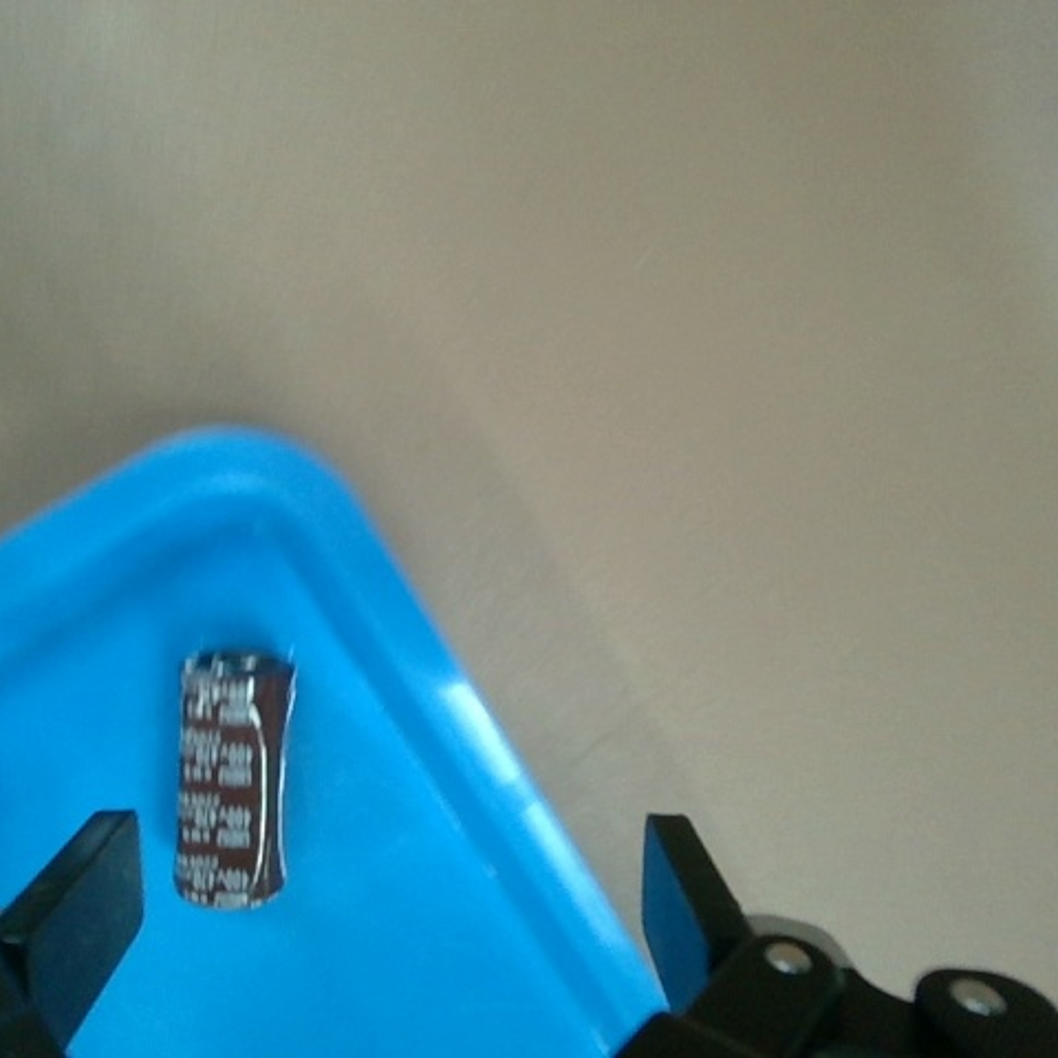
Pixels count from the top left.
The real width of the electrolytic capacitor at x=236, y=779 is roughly 0.026 m.
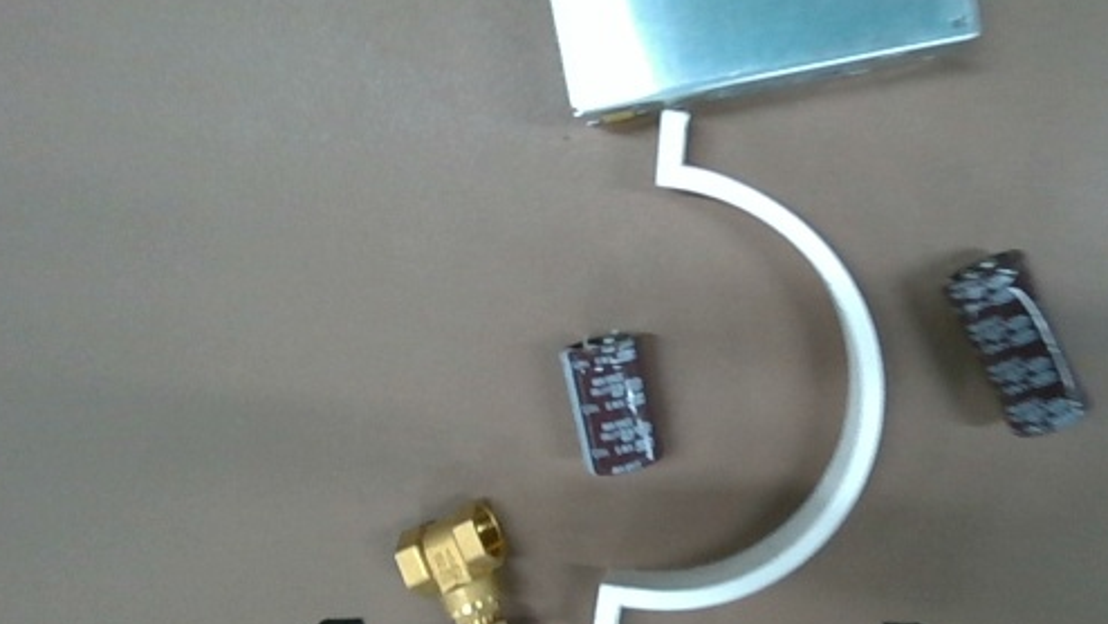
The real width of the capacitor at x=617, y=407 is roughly 0.028 m.
